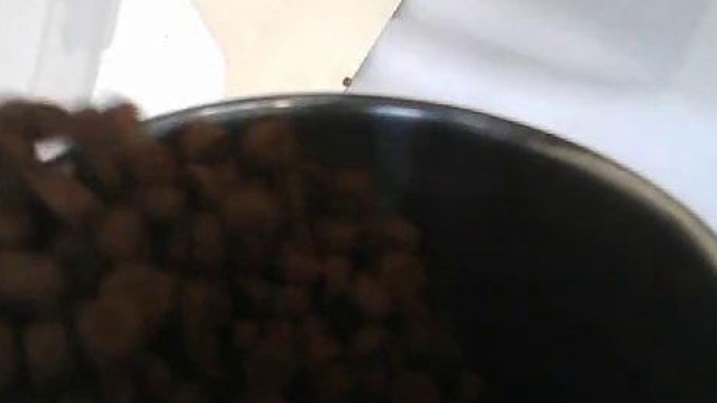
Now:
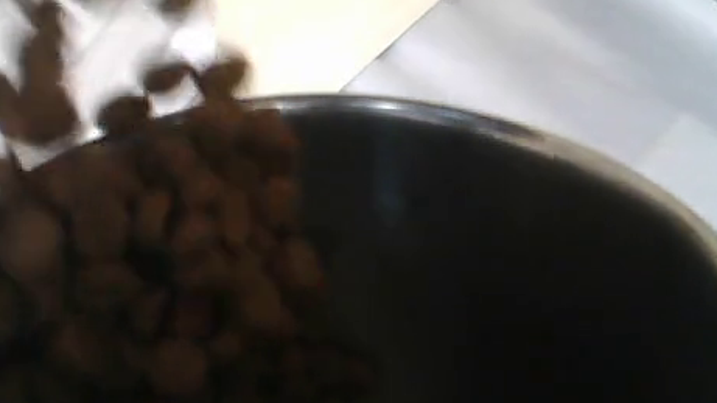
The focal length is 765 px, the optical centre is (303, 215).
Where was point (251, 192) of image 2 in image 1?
[203, 195]
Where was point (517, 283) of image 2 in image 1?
[493, 214]
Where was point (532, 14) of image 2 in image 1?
out of view
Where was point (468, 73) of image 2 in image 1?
[490, 4]
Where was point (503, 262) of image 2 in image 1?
[473, 196]
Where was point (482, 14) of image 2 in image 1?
out of view
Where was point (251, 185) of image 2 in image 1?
[202, 189]
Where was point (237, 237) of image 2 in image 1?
[199, 243]
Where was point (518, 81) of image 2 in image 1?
out of view
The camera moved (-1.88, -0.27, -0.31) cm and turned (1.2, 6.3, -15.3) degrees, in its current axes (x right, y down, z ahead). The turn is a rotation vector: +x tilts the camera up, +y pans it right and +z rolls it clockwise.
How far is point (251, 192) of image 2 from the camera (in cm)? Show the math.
In image 1: (203, 195)
Lens distortion: small
Without the rotation = (203, 195) rotated by (-1.2, -6.3, 15.3) degrees = (124, 173)
Disparity in x = 124 - 251 = -127 px
Pixels from centre = 124 - 303 = -179 px
Depth = (focal length * move right - pixels from centre * move ahead) / disparity = (765 * (-1.88) - (-179) * (-0.31)) / (-127) = (-1438.2 - 55.49) / (-127) = -1493.69 / (-127) = 11.8 cm
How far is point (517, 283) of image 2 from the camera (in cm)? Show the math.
In image 1: (493, 214)
Lens distortion: small
Without the rotation = (493, 214) rotated by (-1.2, -6.3, 15.3) degrees = (398, 268)
Disparity in x = 398 - 517 = -119 px
Pixels from centre = 398 - 303 = 95 px
Depth = (focal length * move right - pixels from centre * move ahead) / disparity = (765 * (-1.88) - 95 * (-0.31)) / (-119) = (-1438.2 - (-29.45)) / (-119) = -1408.75 / (-119) = 11.8 cm
